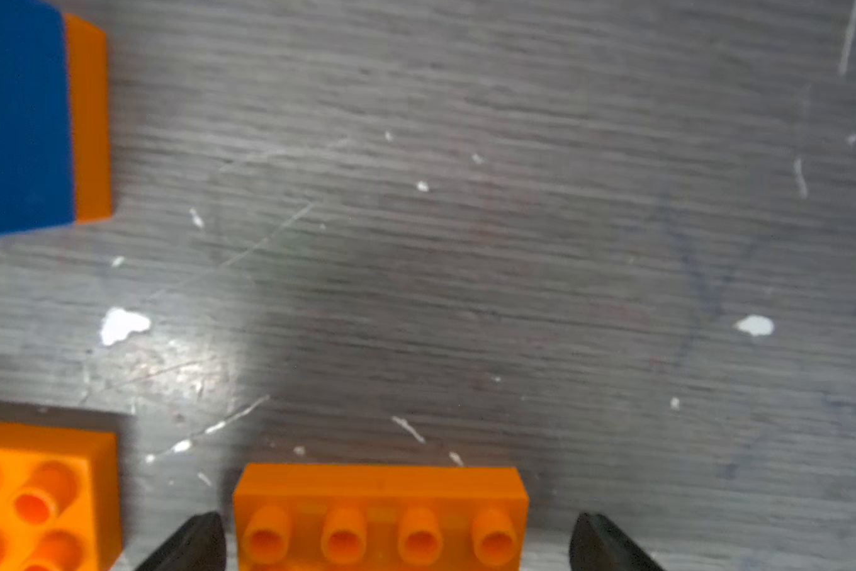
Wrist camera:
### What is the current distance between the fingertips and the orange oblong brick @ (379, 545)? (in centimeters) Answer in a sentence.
From the end effector fingertips to the orange oblong brick @ (379, 545) it is 0.9 cm.

